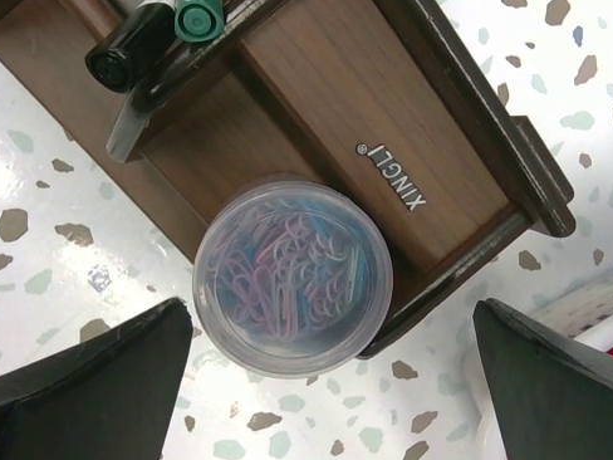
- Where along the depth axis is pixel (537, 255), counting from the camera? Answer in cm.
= 31.3
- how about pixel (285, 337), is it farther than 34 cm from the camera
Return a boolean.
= False
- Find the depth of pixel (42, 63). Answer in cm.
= 21.3
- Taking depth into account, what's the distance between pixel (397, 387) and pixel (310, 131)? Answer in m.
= 0.215
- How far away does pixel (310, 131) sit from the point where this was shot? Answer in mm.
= 152
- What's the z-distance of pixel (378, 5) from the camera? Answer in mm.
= 144
